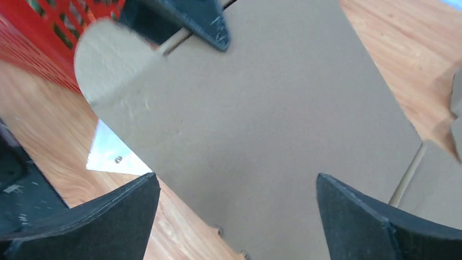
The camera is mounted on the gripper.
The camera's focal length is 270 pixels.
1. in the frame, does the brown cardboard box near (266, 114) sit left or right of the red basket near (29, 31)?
Right
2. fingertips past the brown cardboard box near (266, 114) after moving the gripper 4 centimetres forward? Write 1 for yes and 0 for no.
0
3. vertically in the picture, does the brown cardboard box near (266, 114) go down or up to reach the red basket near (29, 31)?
Up
